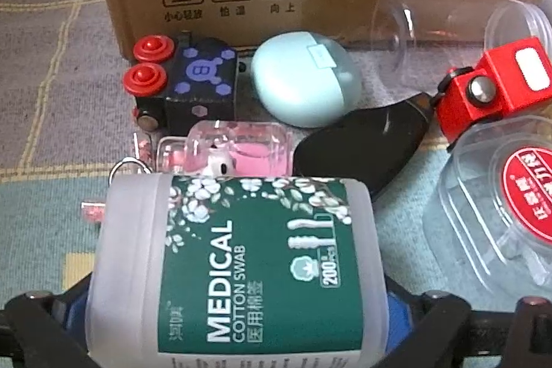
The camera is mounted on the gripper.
Query: Quick check: the green MEDICAL label at (259, 274) wider than 100mm? (Y/N)
Result: N
Query: For this photo, is the red toy at (513, 79) or the green MEDICAL label at (259, 274) closer to the camera?
Result: green MEDICAL label
